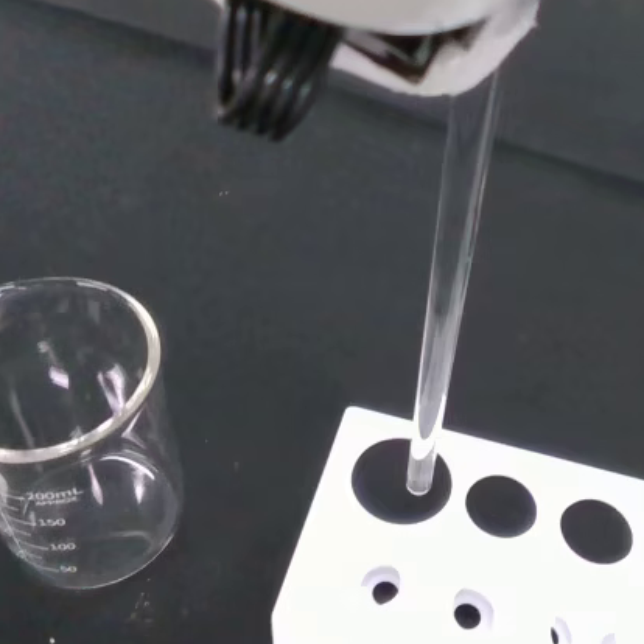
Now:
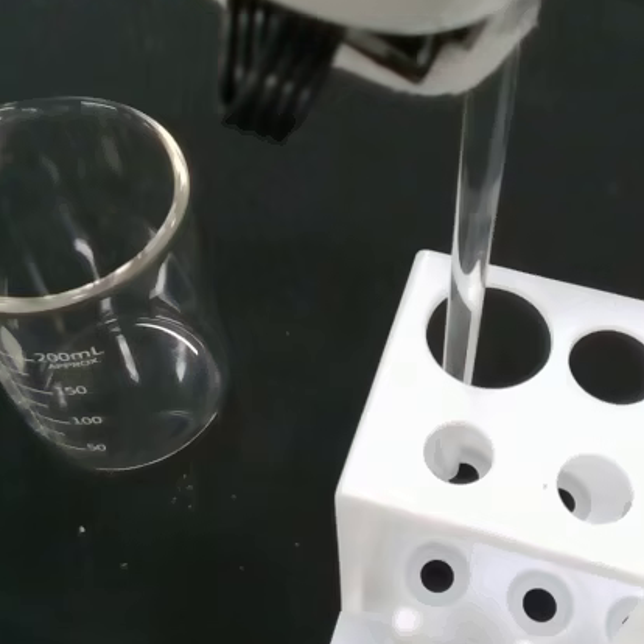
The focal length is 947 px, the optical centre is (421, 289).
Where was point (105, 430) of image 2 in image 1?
[76, 553]
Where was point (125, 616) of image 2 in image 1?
out of view
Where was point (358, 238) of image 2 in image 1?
[301, 377]
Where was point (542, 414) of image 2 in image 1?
[440, 545]
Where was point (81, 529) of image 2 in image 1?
[52, 641]
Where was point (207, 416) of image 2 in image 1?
[164, 539]
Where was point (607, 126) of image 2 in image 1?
[518, 278]
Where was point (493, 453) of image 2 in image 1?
[400, 579]
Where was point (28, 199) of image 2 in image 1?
[21, 357]
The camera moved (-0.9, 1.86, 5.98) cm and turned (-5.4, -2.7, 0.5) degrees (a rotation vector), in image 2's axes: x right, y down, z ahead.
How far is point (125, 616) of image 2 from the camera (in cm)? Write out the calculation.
Match in image 1: out of view, so can't triangulate
Depth by eye ~ 27.5 cm
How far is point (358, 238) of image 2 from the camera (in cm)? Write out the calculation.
Match in image 1: (301, 377)
Lens distortion: small
Without the rotation = (301, 377) rotated by (5.4, 2.7, -0.5) degrees = (347, 288)
Parallax in y = 288 - 238 = 50 px
Pixels from centre = 288 - 289 = -1 px
Depth = (focal length * move down - pixels from centre * move ahead) / parallax = (947 * 1.86 - (-1) * 5.98) / 50 = (1761.42 - (-5.98)) / 50 = 1767.4 / 50 = 35.3 cm
